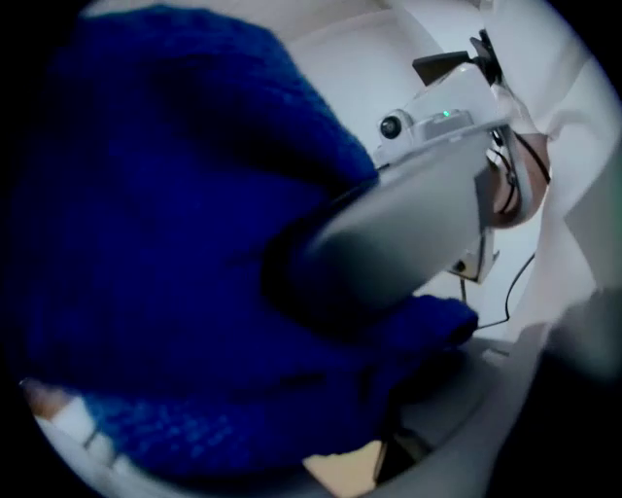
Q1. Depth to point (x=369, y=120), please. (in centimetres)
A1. Approximately 63.0 cm.

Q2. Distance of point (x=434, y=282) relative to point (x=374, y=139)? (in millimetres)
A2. I'd say 875 mm.

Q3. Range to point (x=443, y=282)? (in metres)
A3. Its depth is about 0.672 m.

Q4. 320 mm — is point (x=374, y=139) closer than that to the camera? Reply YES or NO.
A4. NO

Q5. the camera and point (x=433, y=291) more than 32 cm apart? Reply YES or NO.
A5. YES

